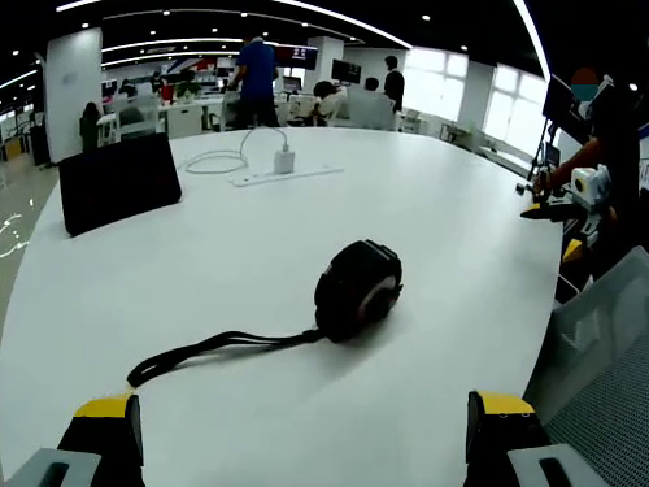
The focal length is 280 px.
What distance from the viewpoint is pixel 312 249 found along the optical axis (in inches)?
15.12

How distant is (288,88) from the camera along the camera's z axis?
11.795 ft

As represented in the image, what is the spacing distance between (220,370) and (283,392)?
0.059m

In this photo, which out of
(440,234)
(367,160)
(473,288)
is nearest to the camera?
(473,288)

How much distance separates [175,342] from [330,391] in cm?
15.2

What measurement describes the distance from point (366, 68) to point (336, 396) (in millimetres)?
7564

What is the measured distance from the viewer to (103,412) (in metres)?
0.060

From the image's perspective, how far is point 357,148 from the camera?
1.002 m

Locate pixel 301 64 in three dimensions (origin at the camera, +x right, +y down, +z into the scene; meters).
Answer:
(-0.289, -2.478, 3.225)

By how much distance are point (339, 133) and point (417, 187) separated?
2.309 feet

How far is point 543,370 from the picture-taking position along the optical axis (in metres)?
0.239

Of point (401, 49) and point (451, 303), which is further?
point (401, 49)

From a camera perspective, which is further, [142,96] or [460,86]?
[460,86]

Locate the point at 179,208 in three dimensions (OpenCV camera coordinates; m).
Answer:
(-0.256, -0.066, 0.442)

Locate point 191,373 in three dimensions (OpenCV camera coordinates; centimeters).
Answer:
(-11.6, 11.1, 20.1)

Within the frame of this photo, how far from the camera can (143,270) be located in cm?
29.7

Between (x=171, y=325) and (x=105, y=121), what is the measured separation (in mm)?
3371

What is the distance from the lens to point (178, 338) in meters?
0.229

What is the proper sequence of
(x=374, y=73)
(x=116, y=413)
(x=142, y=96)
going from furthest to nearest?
(x=374, y=73) > (x=142, y=96) > (x=116, y=413)

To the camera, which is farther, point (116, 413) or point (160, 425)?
point (160, 425)

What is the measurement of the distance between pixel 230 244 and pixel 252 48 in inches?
121.45

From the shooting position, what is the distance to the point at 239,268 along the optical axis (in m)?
0.329

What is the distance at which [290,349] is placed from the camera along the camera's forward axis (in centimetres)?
24.1
